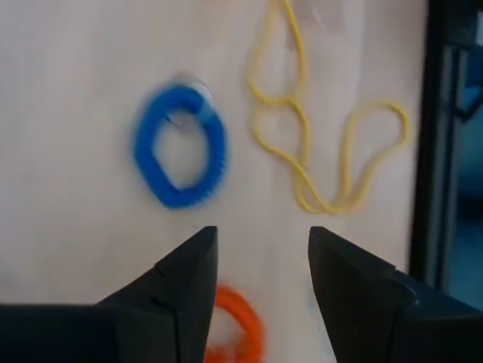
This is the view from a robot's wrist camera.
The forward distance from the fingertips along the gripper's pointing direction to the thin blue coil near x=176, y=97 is 0.067 metres.
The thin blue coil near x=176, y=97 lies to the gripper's left.
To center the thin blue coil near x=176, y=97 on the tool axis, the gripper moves 0.037 metres left and 0.041 metres up.
